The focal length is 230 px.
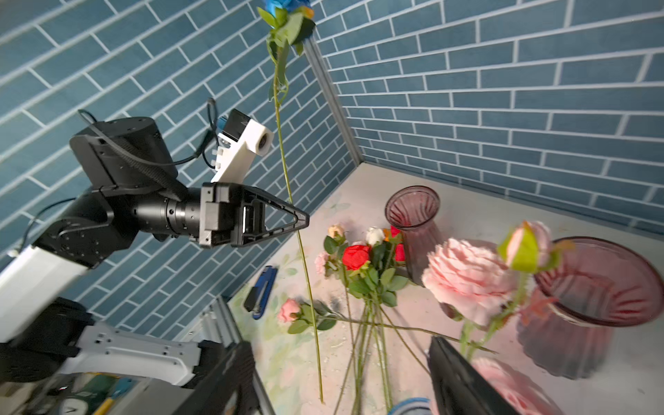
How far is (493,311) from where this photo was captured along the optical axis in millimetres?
163

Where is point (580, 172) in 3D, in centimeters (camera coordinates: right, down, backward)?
(47.5, -8.2, -45.5)

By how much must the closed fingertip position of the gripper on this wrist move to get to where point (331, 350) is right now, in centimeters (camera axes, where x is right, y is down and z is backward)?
(-1.3, 23.9, -44.7)

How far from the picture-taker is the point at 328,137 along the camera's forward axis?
90.5 cm

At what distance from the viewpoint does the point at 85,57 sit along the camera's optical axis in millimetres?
481

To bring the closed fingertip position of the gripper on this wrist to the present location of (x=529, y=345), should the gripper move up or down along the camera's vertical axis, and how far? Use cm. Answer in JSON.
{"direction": "down", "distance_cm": 14.6}

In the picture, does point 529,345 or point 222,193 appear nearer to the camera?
point 222,193

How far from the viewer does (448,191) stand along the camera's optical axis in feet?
2.25

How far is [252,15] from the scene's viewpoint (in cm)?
63.6

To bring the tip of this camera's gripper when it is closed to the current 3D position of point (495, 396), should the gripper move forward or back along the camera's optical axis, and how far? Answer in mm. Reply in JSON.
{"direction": "back", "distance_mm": 35}

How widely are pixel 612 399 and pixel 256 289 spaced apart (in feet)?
2.42

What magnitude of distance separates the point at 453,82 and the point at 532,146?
207 millimetres

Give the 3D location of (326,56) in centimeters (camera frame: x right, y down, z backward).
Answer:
(-3.5, -48.1, -74.6)

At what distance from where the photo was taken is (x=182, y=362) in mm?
444

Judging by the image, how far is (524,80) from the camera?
423mm

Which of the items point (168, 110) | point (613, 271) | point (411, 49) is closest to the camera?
point (613, 271)

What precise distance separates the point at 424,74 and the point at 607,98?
319 millimetres

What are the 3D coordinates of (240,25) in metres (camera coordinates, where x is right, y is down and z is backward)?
(-0.260, -0.480, -0.626)

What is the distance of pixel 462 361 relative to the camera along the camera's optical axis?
72mm

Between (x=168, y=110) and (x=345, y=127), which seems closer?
(x=168, y=110)

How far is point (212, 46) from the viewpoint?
0.60m

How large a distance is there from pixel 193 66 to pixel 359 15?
432 millimetres

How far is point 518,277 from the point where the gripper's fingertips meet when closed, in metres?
0.14

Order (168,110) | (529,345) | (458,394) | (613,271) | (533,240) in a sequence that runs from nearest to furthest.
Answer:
(458,394) → (533,240) → (613,271) → (529,345) → (168,110)

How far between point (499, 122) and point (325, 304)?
573 mm

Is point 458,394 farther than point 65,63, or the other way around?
point 65,63

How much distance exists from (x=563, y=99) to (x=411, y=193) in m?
0.29
